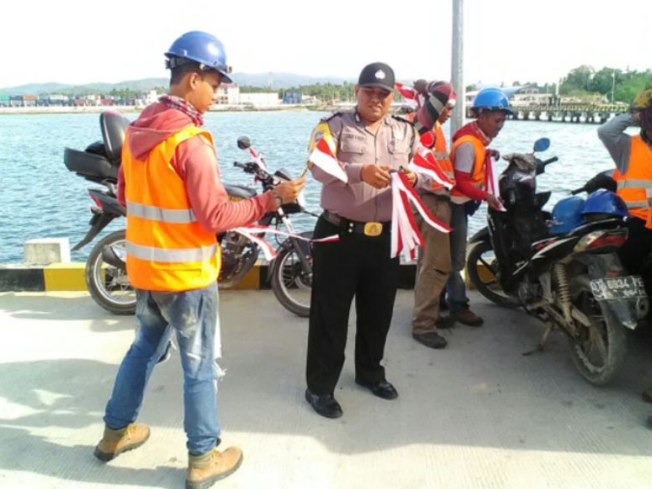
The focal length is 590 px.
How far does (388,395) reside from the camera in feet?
11.2

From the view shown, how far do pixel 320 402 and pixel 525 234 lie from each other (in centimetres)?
186

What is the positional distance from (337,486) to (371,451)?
1.07 ft

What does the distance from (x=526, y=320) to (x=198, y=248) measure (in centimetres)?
302

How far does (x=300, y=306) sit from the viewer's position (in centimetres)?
477

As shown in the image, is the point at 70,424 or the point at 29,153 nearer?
the point at 70,424

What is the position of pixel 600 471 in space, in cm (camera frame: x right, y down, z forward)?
(125, 104, 270)

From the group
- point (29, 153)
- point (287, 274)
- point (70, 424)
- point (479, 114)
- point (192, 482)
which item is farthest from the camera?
point (29, 153)

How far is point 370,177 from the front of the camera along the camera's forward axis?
286 cm

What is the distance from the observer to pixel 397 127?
10.5ft

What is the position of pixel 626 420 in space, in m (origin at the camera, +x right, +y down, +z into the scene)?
(1.59, 0.93, 3.13)

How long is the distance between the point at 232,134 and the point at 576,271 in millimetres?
43336

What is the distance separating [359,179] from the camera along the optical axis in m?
2.93

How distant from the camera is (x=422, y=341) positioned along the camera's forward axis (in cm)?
420

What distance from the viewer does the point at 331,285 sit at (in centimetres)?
318

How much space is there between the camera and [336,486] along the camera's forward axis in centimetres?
262

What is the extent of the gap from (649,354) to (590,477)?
1.62m

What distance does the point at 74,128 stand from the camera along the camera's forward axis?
240 feet

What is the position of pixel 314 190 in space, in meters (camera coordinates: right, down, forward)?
(-0.28, -1.31, 14.27)

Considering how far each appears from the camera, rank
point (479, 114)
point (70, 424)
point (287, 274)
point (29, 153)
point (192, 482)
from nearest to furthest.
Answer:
point (192, 482)
point (70, 424)
point (479, 114)
point (287, 274)
point (29, 153)

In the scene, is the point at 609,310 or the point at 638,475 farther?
the point at 609,310

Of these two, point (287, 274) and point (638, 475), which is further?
point (287, 274)

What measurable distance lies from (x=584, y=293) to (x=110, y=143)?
11.8 feet
